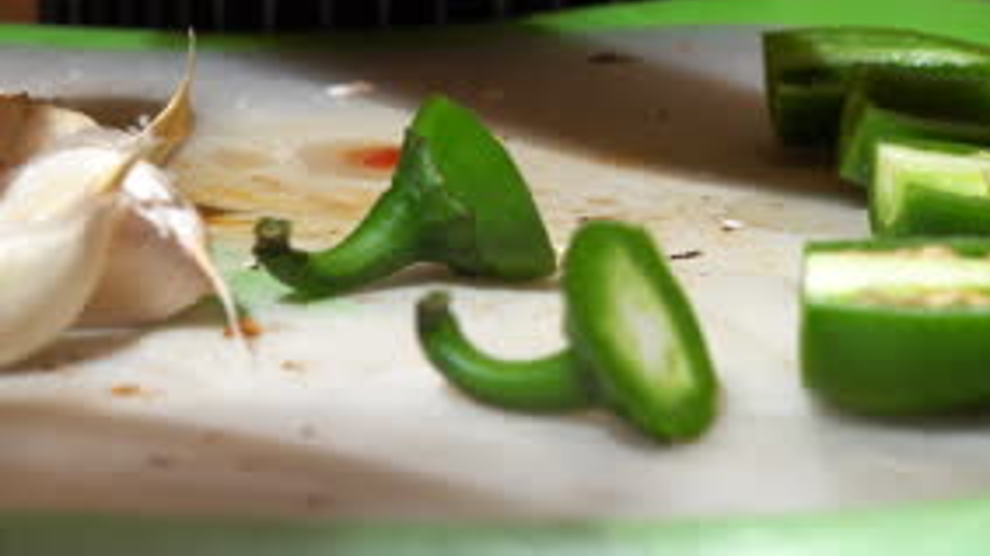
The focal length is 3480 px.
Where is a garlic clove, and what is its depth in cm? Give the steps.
Location: (155, 257)
Edge pixels: (148, 323), (159, 169)
Size in pixels = √((159 - 148)² + (323 - 169)²) = 154 px
True size ≈ 1.5 cm
Distance from the camera = focal length × true size / size in pixels = 3480 × 1.5 / 154 = 33.9 cm
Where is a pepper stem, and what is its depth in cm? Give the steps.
Location: (365, 246)
Edge pixels: (267, 271), (463, 218)
Size in pixels = √((463 - 267)² + (271 - 218)²) = 203 px
True size ≈ 2.1 cm
Distance from the camera = focal length × true size / size in pixels = 3480 × 2.1 / 203 = 36.0 cm
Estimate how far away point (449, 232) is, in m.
0.36
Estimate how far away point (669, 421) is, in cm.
32.5
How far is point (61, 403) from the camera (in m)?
0.33
